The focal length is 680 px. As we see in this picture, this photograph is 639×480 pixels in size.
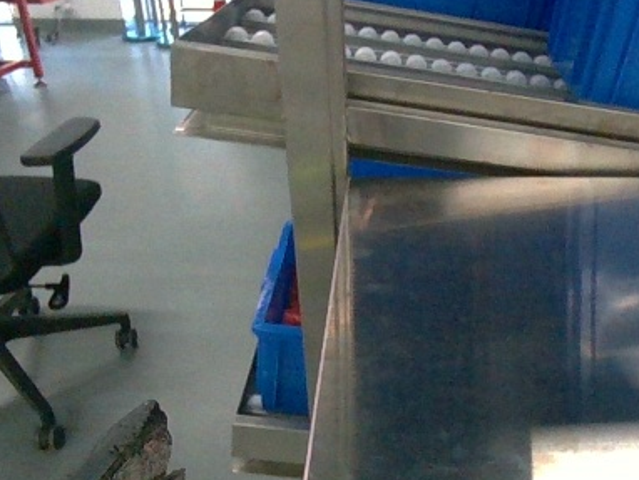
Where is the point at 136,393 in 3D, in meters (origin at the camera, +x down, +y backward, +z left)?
(0.375, -1.675, 0.441)

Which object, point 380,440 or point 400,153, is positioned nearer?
point 380,440

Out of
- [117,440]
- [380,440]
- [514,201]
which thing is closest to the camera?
[117,440]

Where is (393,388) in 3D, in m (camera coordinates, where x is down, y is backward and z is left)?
(0.095, -0.423, -0.047)

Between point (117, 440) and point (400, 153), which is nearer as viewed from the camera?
point (117, 440)

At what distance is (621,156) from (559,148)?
72 mm

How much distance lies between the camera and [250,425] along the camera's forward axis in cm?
101.9

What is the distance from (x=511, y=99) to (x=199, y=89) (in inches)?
13.55

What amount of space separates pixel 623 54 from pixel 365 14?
511 mm

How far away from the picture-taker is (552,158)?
73.8cm

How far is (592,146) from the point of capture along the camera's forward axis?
0.727 metres

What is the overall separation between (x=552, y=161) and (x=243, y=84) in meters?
0.352

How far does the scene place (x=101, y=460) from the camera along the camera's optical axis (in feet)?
0.282

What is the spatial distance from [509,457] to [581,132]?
499mm

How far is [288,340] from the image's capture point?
98.2cm

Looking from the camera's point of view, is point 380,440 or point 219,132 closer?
point 380,440

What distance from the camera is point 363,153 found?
2.493ft

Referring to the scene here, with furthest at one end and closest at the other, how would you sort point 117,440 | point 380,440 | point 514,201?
point 514,201 > point 380,440 > point 117,440

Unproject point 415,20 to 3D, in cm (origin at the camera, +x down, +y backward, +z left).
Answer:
(-37.1, -114.8, -16.3)

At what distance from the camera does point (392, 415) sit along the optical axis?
400mm

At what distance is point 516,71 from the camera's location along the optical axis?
102.6cm

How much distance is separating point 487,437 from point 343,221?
0.306 m

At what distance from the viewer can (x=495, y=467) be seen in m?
0.356
